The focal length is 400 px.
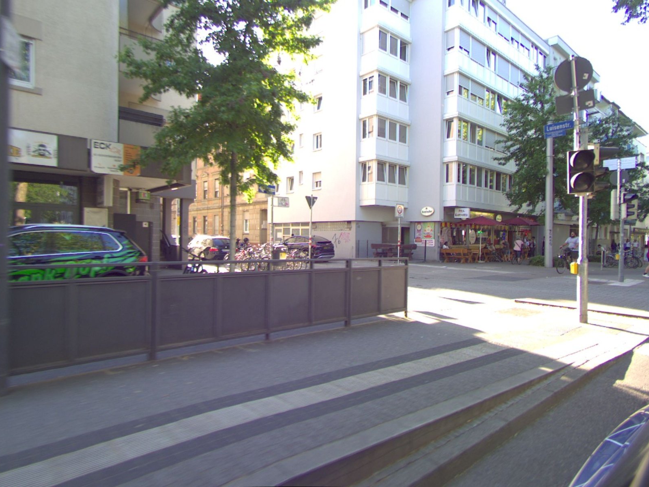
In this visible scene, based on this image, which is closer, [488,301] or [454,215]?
[488,301]

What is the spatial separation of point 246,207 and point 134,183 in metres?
22.2

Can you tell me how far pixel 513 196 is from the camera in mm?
27359

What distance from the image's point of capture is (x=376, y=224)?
89.9 ft

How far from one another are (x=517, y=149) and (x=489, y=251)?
252 inches

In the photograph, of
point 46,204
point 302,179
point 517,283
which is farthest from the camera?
point 302,179

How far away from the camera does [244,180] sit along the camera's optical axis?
9.82 metres

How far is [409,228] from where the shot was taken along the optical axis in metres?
27.8

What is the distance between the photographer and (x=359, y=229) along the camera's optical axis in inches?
1036

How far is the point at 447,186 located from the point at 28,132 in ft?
74.1

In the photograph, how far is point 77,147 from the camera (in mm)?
9464

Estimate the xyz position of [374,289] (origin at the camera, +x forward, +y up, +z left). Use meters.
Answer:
(6.23, -0.68, -0.75)

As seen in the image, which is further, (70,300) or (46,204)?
(46,204)

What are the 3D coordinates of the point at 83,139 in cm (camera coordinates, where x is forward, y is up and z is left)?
(956, 248, 598)

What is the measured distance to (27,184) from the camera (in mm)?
11943

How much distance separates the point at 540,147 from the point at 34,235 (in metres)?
26.6

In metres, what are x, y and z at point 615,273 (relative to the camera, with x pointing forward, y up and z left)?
(18.76, -1.25, -12.78)

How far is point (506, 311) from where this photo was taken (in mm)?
8246

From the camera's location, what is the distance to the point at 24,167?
9812 millimetres

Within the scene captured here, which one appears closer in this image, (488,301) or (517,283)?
(488,301)

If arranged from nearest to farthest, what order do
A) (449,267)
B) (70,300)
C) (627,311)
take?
(70,300) < (627,311) < (449,267)

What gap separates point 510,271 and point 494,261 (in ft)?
22.6

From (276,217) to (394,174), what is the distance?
10.1m
